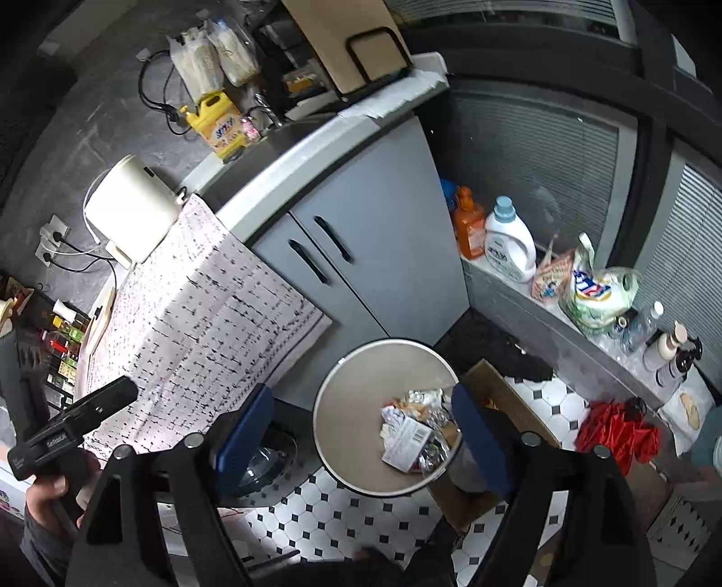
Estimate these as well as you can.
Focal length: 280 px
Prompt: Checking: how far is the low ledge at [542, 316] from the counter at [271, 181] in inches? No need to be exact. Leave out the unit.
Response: 30

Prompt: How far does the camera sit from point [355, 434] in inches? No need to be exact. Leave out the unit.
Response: 19

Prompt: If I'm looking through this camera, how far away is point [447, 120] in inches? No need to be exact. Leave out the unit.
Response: 22

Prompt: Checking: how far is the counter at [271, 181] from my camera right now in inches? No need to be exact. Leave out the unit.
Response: 16

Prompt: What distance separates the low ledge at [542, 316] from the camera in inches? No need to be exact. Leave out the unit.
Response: 27

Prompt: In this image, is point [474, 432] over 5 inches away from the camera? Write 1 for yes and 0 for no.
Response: 0

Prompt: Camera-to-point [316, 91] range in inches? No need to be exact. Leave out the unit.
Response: 18

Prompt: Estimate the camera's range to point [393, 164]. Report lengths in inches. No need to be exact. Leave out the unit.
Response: 19

